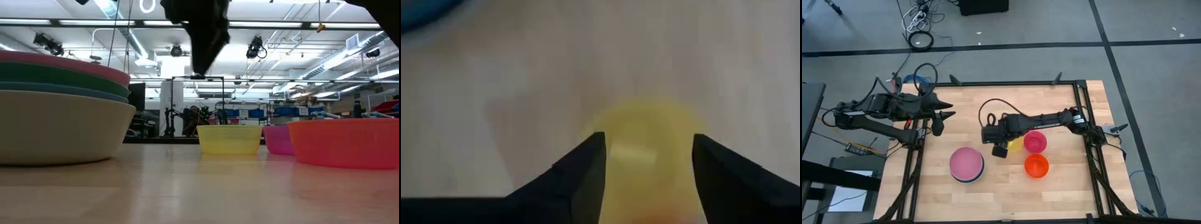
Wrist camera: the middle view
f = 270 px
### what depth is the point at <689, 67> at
around 24.5 cm

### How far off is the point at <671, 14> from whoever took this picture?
around 23.6 cm

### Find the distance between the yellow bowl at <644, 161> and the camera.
around 25.4 cm

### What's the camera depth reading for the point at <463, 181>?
around 24.3 cm

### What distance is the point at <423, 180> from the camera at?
around 24.0 cm

